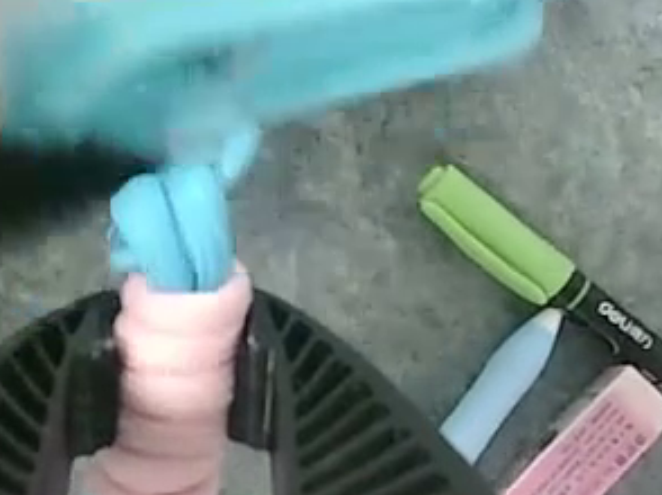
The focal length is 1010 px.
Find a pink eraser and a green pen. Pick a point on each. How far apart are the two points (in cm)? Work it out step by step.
Pink eraser: at (586, 455), depth ≈ 24.5 cm
Green pen: at (624, 347), depth ≈ 25.0 cm
Gap across the image ≈ 2.7 cm
Depth gap = 25.0 - 24.5 = 0.5 cm
Total distance = √(gap across the image² + depth gap²) = √(2.7² + 0.5²) = 2.7 cm
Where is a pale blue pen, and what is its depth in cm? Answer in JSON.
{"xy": [501, 388], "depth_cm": 24.8}
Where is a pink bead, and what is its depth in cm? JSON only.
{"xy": [172, 388], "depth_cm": 12.0}
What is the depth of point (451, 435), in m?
0.247
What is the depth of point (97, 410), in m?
0.118
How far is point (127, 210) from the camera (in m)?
0.121
